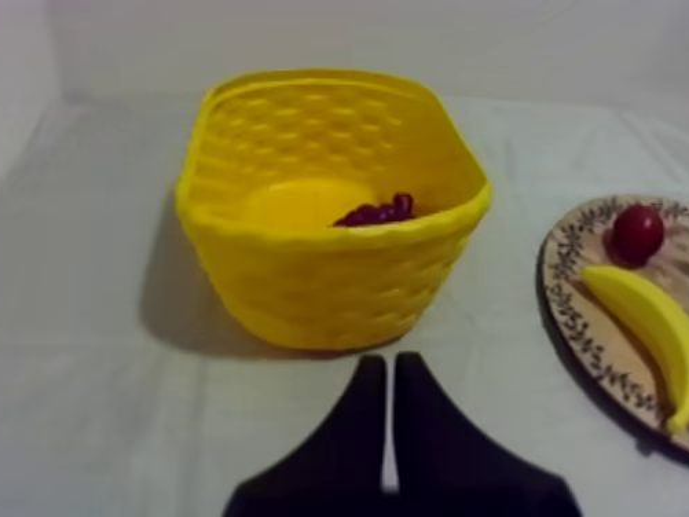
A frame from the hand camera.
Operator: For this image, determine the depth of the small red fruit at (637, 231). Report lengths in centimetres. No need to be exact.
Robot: around 41 centimetres
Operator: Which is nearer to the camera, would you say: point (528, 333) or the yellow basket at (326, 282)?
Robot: the yellow basket at (326, 282)
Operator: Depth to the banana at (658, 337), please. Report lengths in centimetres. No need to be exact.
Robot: around 34 centimetres
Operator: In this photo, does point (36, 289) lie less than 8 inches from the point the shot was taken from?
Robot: nope
